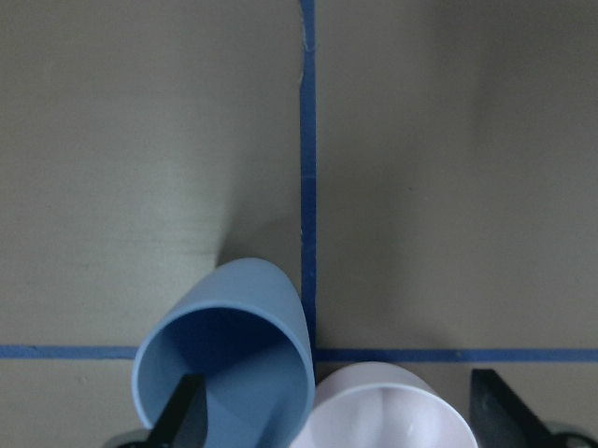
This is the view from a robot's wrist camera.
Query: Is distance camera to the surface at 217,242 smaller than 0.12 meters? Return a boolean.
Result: False
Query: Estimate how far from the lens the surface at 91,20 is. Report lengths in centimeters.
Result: About 25.4 centimeters.
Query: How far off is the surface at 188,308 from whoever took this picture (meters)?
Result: About 0.186 meters.
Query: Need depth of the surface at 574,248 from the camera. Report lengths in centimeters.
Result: About 28.0 centimeters.
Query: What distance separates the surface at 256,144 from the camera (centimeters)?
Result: About 26.8 centimeters.
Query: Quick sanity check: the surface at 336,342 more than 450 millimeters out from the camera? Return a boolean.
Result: False
